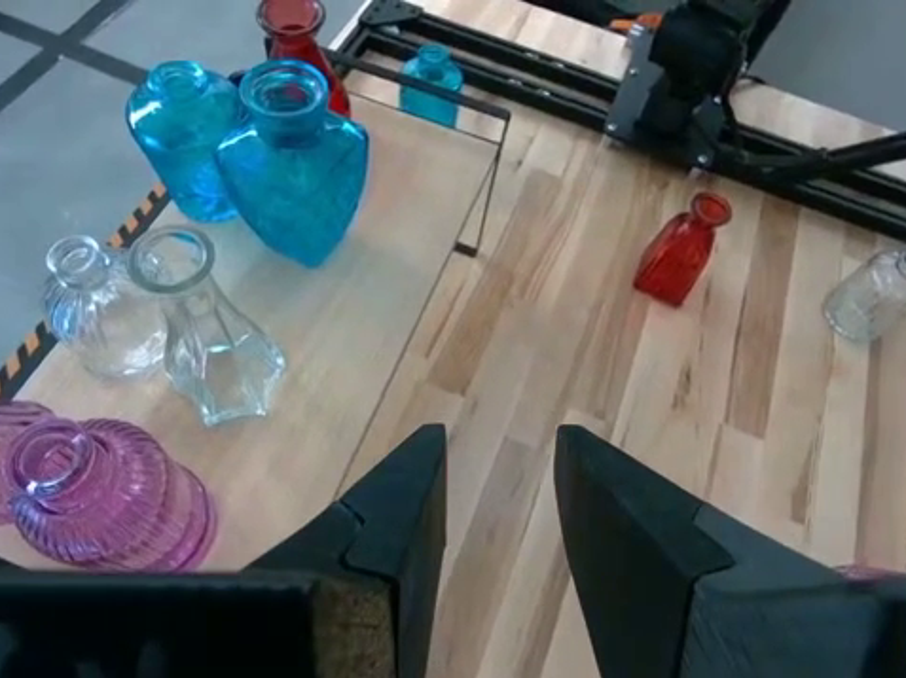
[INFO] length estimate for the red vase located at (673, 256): 11.2 cm.
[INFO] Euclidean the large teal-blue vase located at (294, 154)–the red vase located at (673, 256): 37.7 cm.
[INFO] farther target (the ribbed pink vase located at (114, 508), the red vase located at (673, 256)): The red vase.
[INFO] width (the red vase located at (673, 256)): 4.8 cm.
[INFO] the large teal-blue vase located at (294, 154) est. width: 8.0 cm.
